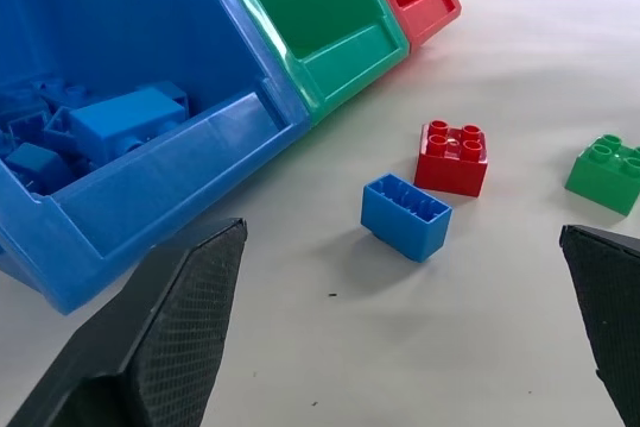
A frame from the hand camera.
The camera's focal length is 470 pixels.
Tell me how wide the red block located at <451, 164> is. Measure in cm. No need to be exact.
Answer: 3
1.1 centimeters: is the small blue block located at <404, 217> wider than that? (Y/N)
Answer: Y
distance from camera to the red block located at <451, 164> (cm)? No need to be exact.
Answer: 21
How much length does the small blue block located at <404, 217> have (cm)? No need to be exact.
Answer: 3
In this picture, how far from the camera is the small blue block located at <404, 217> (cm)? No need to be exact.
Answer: 17
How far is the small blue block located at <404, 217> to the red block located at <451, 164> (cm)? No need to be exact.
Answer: 5
